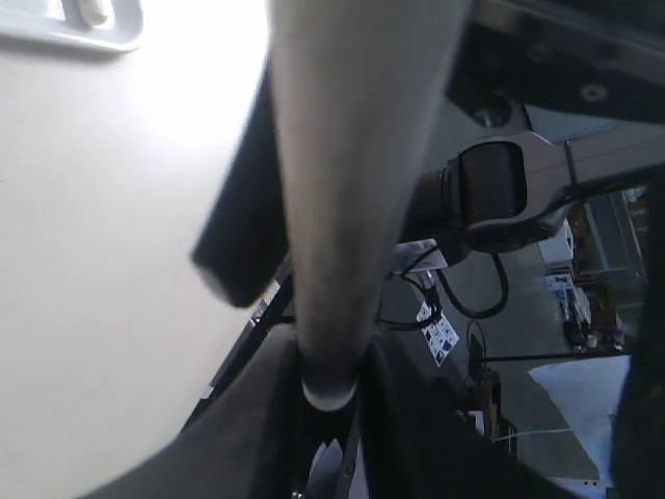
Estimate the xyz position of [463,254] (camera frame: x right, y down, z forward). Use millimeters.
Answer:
(130, 27, 498)

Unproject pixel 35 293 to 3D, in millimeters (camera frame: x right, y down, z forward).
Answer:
(-150, 34, 264)

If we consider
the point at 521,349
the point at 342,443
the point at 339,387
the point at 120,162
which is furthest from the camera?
the point at 521,349

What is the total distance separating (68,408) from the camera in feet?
0.874

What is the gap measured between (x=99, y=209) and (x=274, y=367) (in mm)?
246

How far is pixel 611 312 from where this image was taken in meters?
4.330

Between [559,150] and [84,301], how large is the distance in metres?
0.364

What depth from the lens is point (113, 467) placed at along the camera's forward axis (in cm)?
28.1

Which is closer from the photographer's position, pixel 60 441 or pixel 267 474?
pixel 267 474

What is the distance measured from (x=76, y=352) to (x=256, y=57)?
0.955ft

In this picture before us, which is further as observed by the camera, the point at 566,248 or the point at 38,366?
the point at 566,248

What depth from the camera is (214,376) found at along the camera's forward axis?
0.351 meters

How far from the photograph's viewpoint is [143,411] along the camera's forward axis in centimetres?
30.2

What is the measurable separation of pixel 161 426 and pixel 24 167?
0.546ft

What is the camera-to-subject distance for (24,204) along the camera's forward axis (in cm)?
26.8

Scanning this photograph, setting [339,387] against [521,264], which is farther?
[521,264]

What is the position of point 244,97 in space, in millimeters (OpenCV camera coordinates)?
(-72, -109, 432)

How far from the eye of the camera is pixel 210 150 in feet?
1.268

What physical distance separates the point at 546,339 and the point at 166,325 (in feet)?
13.199

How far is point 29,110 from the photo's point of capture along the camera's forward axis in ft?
0.917

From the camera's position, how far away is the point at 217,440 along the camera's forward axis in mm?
71

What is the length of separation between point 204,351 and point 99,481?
0.096 meters

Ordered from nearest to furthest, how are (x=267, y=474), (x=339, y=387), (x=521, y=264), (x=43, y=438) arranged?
(x=267, y=474) → (x=339, y=387) → (x=43, y=438) → (x=521, y=264)
